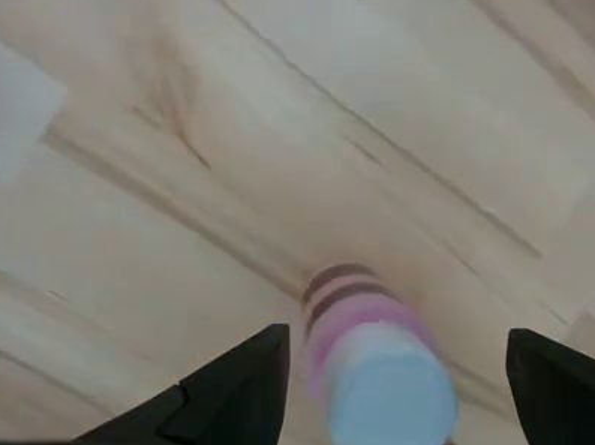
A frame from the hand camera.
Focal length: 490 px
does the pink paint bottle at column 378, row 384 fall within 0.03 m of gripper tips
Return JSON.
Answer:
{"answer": true}
